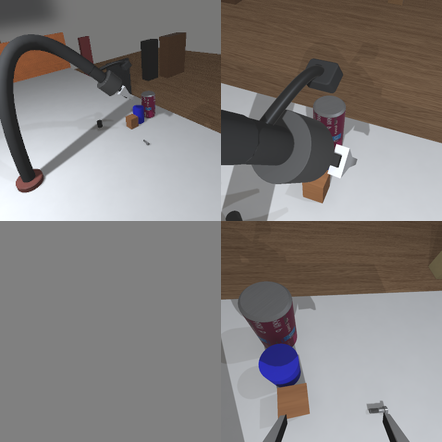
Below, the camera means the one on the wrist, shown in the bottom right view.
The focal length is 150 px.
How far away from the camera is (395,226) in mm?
2300

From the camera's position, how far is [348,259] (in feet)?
5.799

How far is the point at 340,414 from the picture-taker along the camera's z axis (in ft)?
0.828

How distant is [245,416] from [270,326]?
15.4cm

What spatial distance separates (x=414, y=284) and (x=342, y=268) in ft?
2.883

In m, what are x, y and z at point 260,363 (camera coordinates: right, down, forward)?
(-0.093, 0.042, 0.198)

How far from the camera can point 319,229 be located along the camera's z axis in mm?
1962

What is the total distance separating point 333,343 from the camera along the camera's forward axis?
0.309m

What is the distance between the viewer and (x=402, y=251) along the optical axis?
6.613 feet

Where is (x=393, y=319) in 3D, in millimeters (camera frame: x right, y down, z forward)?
(153, -29, 361)

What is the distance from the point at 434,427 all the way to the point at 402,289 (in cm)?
167.3

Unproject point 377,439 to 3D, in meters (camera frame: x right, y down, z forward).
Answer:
(0.076, 0.177, 0.244)

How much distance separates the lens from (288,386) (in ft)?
0.695

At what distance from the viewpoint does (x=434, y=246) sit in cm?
219.2

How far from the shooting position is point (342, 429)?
24.3 cm

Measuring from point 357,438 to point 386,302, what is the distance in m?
0.303

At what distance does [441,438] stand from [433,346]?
180mm
